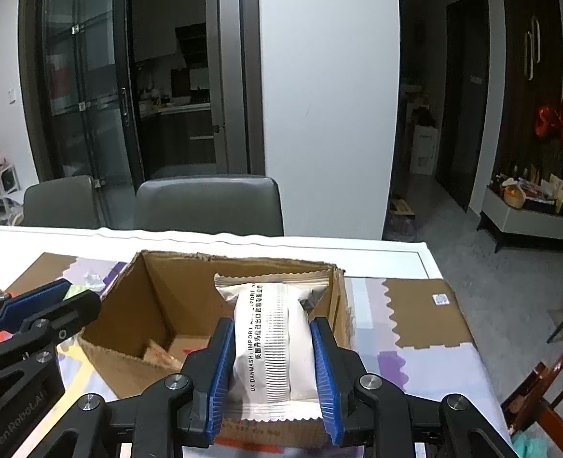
The distance between the lens and the surface at 77,112 is 140.3 cm.
The range from the camera to the surface at 357,281 is 51.5 cm.
The surface at 473,106 lies at a distance from the surface at 357,281 of about 268.9 cm.
The real-world distance between the surface at 183,395 and the surface at 233,34 is approximately 150.3 cm.
Measured from the camera, the surface at 345,73 is 112.5 cm away.
Looking through the camera, the surface at 233,34 is about 119.4 cm away.
